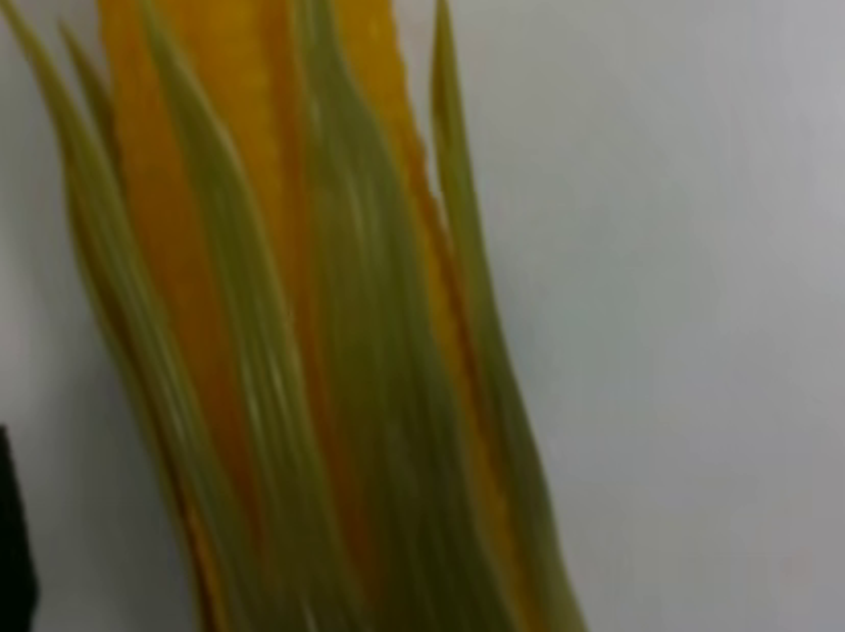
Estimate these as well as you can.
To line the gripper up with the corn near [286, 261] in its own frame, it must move 13mm up.
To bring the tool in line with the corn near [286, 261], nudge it left.
